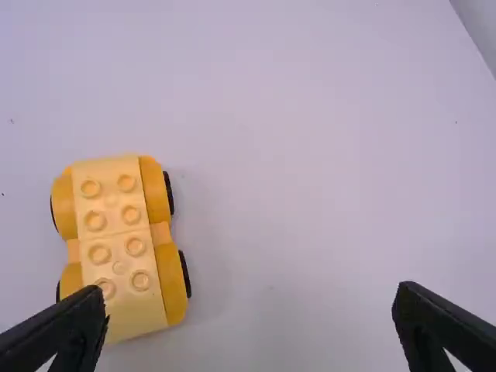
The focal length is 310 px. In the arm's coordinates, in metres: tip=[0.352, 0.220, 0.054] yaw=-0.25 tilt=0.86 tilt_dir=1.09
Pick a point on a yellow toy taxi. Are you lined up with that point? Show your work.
Yellow toy taxi: pixel (112, 203)
Going straight down, the gripper lands at: (212, 306)
Offset right in the image: about -0.056 m
Offset up in the image: about 0.046 m
Image right, in the arm's axes = (cos(yaw), sin(yaw)) = (cos(-0.25), sin(-0.25)) = (0.969, -0.247)
Image up, in the arm's axes = (-sin(yaw), cos(yaw)) = (0.247, 0.969)
Move = offset right * image right + offset up * image up = -0.056 * (0.969, -0.247) + 0.046 * (0.247, 0.969) = (-0.043, 0.058) m
Goal = tip + move = (0.352, 0.220) + (-0.043, 0.058) = (0.309, 0.278) m
Length of the move = sqrt((-0.043)^2 + 0.058^2) = 0.072 m
Lined up (within 0.02 m)? 0.072 >= 0.02, so no
